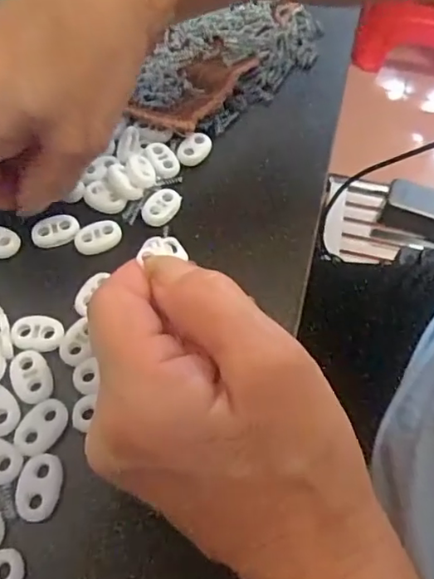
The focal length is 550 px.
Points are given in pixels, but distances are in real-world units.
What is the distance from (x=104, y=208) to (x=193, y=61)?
4.72 inches

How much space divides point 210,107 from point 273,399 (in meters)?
0.20

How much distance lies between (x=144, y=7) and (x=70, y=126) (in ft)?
0.18

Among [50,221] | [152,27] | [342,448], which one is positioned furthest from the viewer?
[50,221]

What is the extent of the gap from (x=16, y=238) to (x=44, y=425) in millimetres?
92

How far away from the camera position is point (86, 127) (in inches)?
8.52

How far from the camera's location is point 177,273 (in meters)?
0.18

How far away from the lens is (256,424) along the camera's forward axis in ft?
0.50

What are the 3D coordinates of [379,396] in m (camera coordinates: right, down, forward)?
(0.188, 0.122, 0.664)

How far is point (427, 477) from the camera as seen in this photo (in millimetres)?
290

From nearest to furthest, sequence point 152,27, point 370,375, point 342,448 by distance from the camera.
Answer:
point 342,448 < point 152,27 < point 370,375

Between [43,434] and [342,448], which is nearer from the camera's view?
[342,448]

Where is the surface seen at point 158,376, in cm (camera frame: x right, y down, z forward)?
(-1.6, 2.4, 15.7)

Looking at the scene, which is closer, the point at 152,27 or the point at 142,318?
the point at 142,318

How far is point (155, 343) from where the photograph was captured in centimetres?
16.6

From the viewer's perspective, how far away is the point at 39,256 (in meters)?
0.26

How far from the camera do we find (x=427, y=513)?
0.937 ft

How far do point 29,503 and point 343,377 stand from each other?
1.710 ft

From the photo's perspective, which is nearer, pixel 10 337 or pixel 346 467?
pixel 346 467

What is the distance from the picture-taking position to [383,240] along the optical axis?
797 millimetres

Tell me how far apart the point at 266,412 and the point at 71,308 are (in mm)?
123

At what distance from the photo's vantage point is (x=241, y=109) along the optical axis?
31.4 cm

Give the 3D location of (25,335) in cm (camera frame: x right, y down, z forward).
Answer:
(-8.2, 1.9, 23.7)
